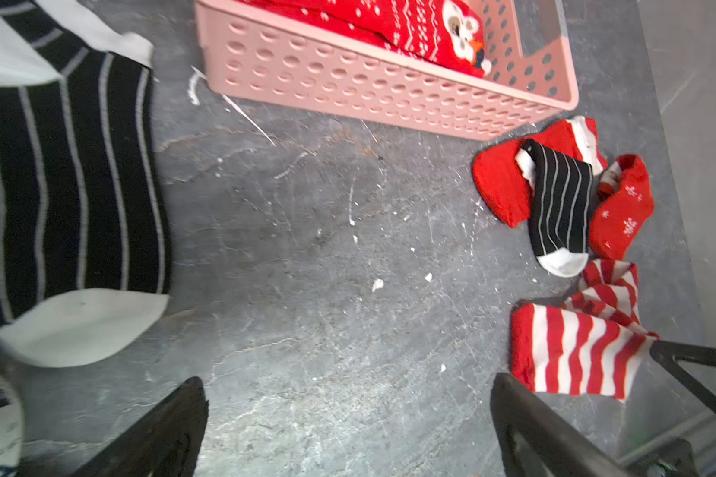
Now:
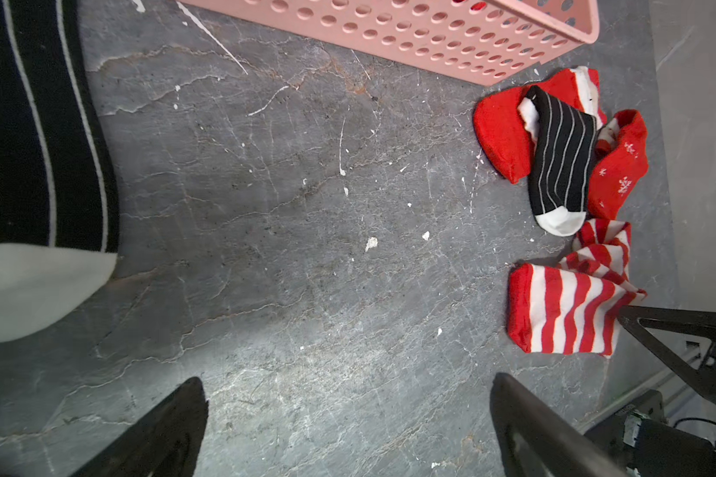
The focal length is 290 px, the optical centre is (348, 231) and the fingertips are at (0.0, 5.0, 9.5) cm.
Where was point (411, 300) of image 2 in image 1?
[415, 337]
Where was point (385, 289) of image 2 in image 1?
[390, 327]
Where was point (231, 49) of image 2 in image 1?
[262, 127]
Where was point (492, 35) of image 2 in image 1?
[480, 106]
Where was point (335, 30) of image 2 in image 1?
[346, 107]
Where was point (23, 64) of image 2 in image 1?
[113, 151]
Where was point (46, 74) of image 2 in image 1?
[127, 157]
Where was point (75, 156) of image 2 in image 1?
[143, 218]
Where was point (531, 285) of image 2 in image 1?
[533, 325]
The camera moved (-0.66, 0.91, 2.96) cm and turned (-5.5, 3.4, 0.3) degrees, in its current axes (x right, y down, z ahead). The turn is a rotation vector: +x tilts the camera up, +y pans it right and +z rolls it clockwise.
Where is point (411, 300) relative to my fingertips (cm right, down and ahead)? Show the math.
Match in image 1: (415, 337)
Lens distortion: small
With the camera's turn undone = (415, 337) rotated by (5.5, -3.4, -0.3) degrees = (396, 305)
Parallax in x = 396 − 411 = -15 px
Pixels from centre = 396 − 348 = 48 px
Depth = (focal length × move right − pixels from centre × move ahead) / parallax = (290 × (-0.66) − 48 × 2.96) / (-15) = (-191.4 − 142.08) / (-15) = -333.48 / (-15) = 22.2 cm
Right of the camera ≈ 4.8 cm
Down from the camera ≈ 4.9 cm
From the fingertips = (right, down, depth) − fingertips = (4.8, 4.9, 22.2) − (0.0, 5.0, 9.5) = (4.8, -0.1, 12.7) cm
Between the fingers? no
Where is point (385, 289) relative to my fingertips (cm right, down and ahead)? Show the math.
Match in image 1: (390, 327)
Lens distortion: small
With the camera's turn undone = (390, 327) rotated by (5.5, -3.4, -0.3) degrees = (372, 296)
Parallax in x = 372 − 385 = -13 px
Pixels from centre = 372 − 348 = 24 px
Depth = (focal length × move right − pixels from centre × move ahead) / parallax = (290 × (-0.66) − 24 × 2.96) / (-13) = (-191.4 − 71.04) / (-13) = -262.44 / (-13) = 20.2 cm
Right of the camera ≈ 2.6 cm
Down from the camera ≈ 3.8 cm
From the fingertips = (right, down, depth) − fingertips = (2.6, 3.8, 20.2) − (0.0, 5.0, 9.5) = (2.6, -1.2, 10.7) cm
Between the fingers? no
